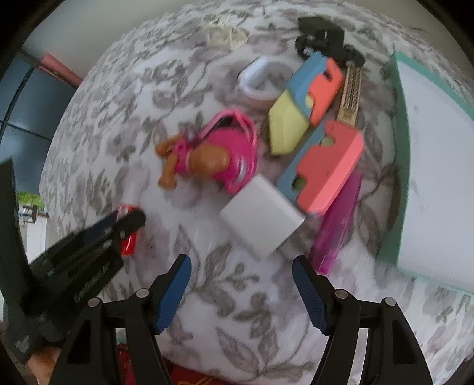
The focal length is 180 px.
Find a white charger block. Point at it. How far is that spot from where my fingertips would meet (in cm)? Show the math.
Where the fingertips would meet: at (241, 258), depth ≈ 12.9 cm
White charger block: at (259, 214), depth ≈ 11.3 cm
Forward = object depth − fingertip depth = 11.3 − 12.9 = -1.6 cm
Right of the fingertips ≈ 1.1 cm
Down from the fingertips ≈ -3.3 cm
Total distance = √(forward² + right² + down²) = √((-1.6)² + 1.1² + (-3.3)²) = 3.8 cm
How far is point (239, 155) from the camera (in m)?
0.100
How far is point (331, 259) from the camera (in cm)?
11.3
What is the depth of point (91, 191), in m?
0.204
